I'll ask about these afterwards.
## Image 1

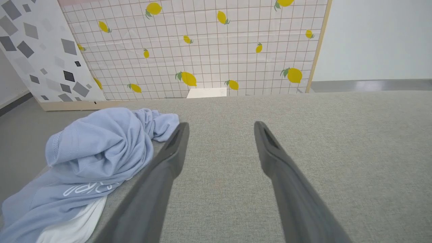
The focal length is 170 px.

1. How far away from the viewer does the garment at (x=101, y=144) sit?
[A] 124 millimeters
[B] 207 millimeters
[B]
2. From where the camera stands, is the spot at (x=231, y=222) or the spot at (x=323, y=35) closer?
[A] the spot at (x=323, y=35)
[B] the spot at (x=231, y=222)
[B]
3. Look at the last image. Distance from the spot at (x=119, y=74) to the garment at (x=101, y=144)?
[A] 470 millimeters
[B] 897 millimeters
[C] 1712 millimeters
[B]
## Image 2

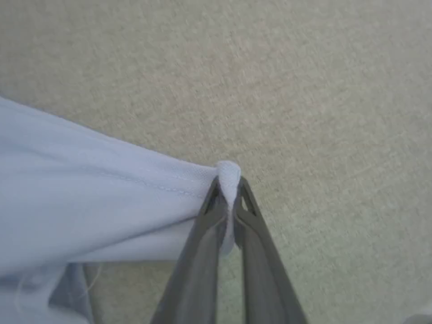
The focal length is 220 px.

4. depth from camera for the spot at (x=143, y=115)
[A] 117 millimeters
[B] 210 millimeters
[A]
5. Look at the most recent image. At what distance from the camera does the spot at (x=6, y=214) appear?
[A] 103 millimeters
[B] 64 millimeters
[A]
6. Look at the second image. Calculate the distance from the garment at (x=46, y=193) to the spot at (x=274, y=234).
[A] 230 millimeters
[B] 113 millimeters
[B]
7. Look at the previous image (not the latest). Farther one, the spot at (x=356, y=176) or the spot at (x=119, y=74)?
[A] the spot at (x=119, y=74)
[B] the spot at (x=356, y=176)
[A]
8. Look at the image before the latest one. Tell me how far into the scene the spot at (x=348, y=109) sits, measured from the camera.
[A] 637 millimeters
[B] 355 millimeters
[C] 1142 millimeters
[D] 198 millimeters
[B]
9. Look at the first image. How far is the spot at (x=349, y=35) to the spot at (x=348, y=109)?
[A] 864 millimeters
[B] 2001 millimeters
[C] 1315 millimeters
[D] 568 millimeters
[A]
